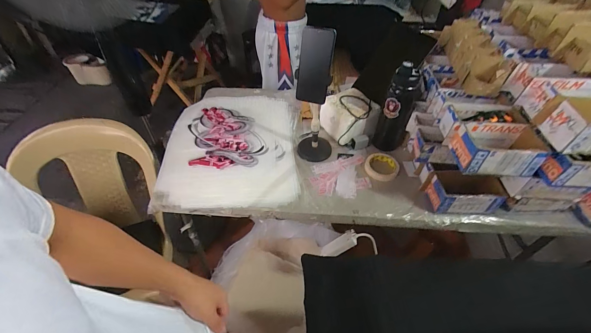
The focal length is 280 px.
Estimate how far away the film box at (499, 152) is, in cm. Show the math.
Edges: (447, 146), (551, 150)
Actual span ≈ 22.9 cm
Apparent span = √((551 − 447)² + (150 − 146)²) = 104 px
Distance from the camera = focal length × actual span ÷ apparent span = 280 × 22.9 ÷ 104 = 61.7 cm
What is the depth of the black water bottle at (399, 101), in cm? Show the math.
Edges: (413, 63), (380, 150)
Actual span ≈ 27.7 cm
Apparent span = √((413 − 380)² + (150 − 63)²) = 93 px
Distance from the camera = focal length × actual span ÷ apparent span = 280 × 27.7 ÷ 93 = 83.4 cm
